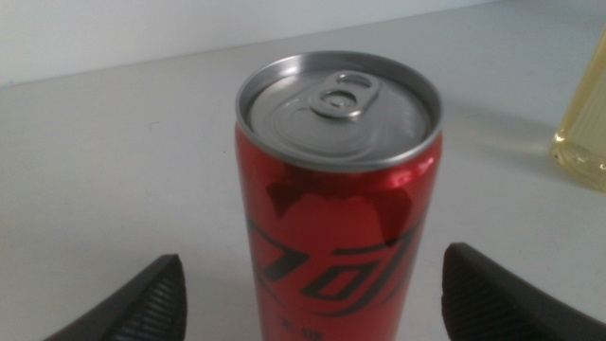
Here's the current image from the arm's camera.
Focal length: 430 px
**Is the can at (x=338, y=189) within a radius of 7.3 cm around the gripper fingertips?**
yes

